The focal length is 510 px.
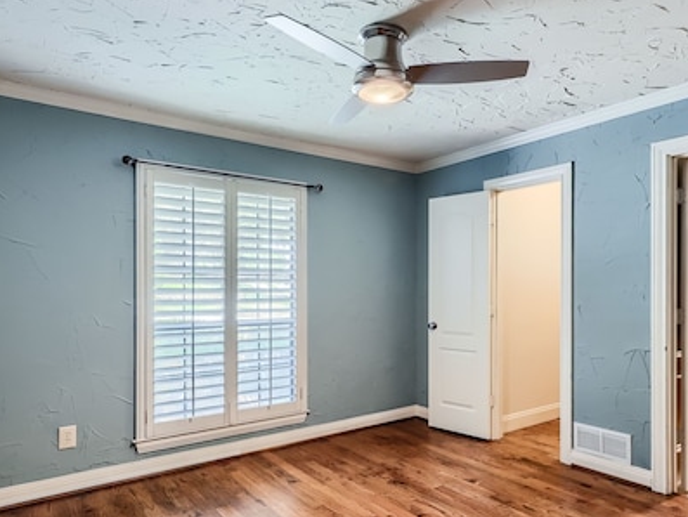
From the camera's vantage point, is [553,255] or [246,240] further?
[553,255]

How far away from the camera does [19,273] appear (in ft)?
10.4

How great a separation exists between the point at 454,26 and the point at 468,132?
163 cm

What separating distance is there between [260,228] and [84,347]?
144 cm

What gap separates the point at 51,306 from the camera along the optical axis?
3232 millimetres

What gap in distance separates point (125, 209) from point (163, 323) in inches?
31.0

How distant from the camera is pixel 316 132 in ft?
13.1

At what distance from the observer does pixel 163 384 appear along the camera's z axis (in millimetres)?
3510

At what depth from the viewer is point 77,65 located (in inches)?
114

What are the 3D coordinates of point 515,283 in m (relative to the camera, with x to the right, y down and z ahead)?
(1.54, 0.23, 4.47)

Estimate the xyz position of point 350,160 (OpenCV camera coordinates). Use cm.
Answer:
(8, -85, 456)

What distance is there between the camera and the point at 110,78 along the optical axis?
10.1 ft

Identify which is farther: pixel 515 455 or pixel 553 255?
pixel 553 255

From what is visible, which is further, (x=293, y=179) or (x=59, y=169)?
(x=293, y=179)

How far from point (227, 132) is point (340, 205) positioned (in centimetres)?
110

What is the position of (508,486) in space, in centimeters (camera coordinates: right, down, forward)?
(105, 145, 309)

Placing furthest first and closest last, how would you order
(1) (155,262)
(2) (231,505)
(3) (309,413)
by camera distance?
(3) (309,413) → (1) (155,262) → (2) (231,505)

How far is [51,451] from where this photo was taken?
317 cm

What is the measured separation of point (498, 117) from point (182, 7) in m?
2.14

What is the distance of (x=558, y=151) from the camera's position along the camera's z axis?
144 inches

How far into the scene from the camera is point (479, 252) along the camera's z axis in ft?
13.8

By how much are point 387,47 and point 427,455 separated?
283cm

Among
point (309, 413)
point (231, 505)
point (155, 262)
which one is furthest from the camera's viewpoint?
point (309, 413)
